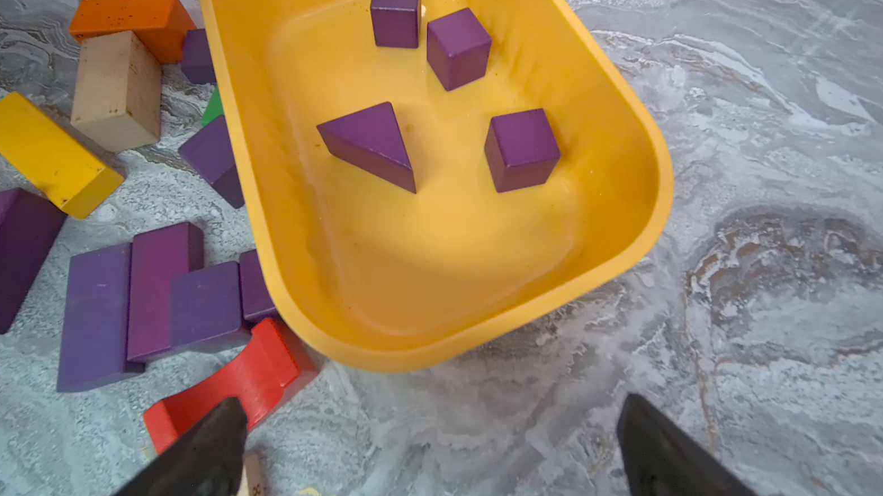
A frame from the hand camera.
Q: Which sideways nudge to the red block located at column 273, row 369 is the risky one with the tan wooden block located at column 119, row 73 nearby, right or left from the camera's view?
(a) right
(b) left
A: (b) left
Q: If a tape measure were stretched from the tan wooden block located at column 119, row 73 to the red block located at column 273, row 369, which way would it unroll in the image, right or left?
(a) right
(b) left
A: (a) right
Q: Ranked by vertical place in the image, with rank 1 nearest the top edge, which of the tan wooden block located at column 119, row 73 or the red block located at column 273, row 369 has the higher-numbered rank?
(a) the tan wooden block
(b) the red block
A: (b) the red block
